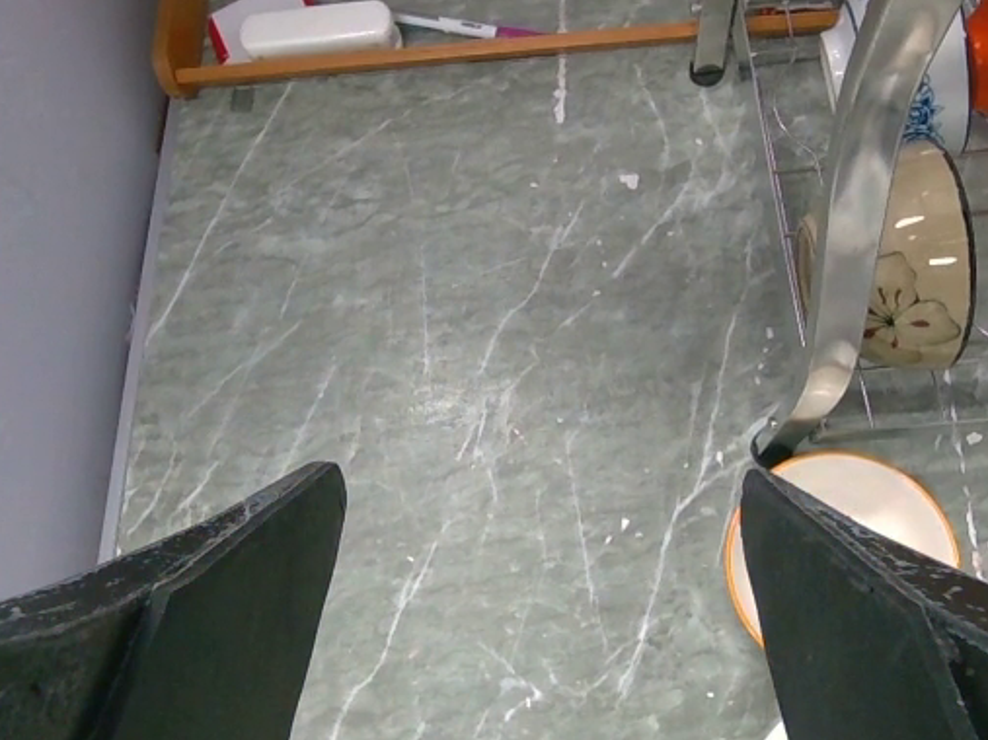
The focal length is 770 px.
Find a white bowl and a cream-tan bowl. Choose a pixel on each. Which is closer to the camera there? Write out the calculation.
White bowl: at (940, 117), depth: about 37.4 cm
Cream-tan bowl: at (922, 302), depth: about 33.3 cm
Depths: 33.3 < 37.4
Answer: cream-tan bowl
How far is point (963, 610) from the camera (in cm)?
8.0
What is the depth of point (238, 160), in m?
0.53
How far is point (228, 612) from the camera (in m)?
0.10
